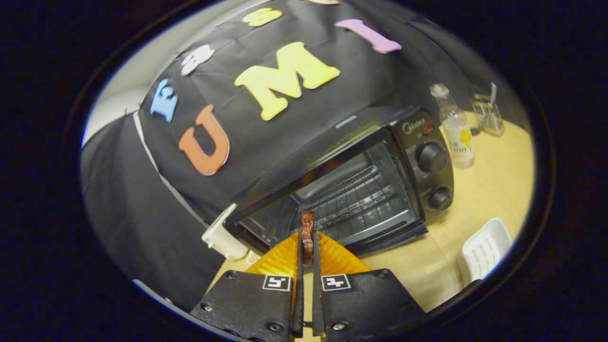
the surface at column 263, row 84 → the surface at column 402, row 185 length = 57 centimeters
deeper object, the surface at column 188, row 234 vs the surface at column 292, row 238 = the surface at column 188, row 234
estimated 3D distance, the surface at column 188, row 234 to the surface at column 375, row 244 = 79 centimeters
the surface at column 375, row 244 camera distance = 20 centimeters
sensor-to-surface at column 406, row 112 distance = 13 centimeters
the surface at column 402, row 185 z-depth = 18 centimeters
camera depth of the surface at column 263, row 84 = 46 centimeters
real distance the surface at column 320, row 76 to the surface at column 292, row 238 = 56 centimeters
